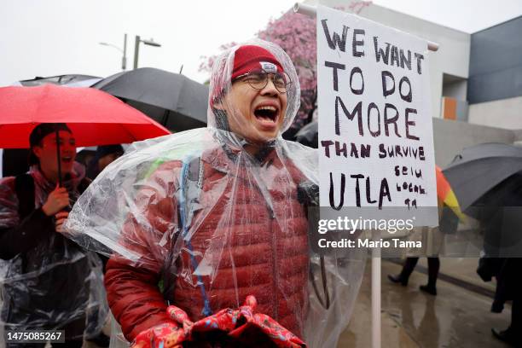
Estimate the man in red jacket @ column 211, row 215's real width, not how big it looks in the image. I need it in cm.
52.7cm.

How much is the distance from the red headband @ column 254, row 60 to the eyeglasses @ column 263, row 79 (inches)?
2.0in.

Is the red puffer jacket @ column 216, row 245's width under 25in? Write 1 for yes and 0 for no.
1

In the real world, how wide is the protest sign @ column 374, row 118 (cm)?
29.4cm.

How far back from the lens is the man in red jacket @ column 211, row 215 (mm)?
1037mm.

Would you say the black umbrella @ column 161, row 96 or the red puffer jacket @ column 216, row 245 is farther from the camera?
The black umbrella.

